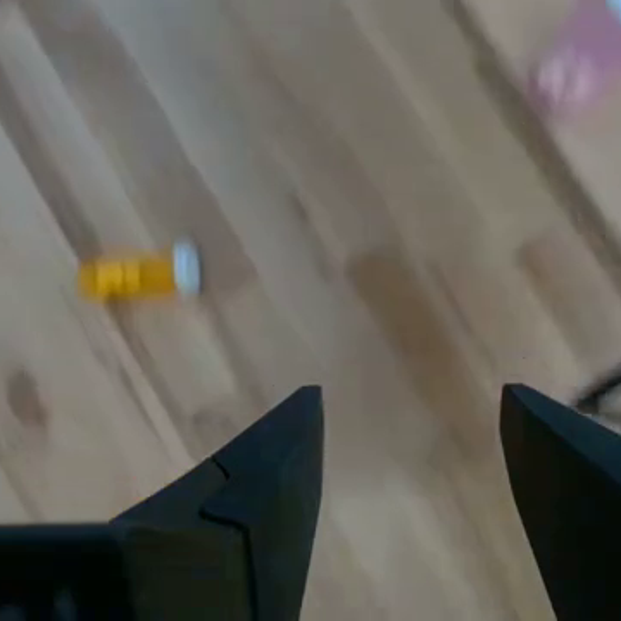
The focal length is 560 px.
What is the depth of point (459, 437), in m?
0.330
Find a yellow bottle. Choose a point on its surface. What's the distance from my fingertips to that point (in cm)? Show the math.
Where the fingertips would meet: at (422, 406), depth ≈ 10.9 cm
Yellow bottle: at (140, 276), depth ≈ 32.1 cm
Ahead = object depth − fingertip depth = 32.1 − 10.9 = 21.2 cm
Right of the fingertips ≈ -14.1 cm
Down from the fingertips ≈ -3.8 cm
Distance = √(ahead² + right² + down²) = √(21.2² + (-14.1)² + (-3.8)²) = 25.7 cm
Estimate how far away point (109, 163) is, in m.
0.334
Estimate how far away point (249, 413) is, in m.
0.324
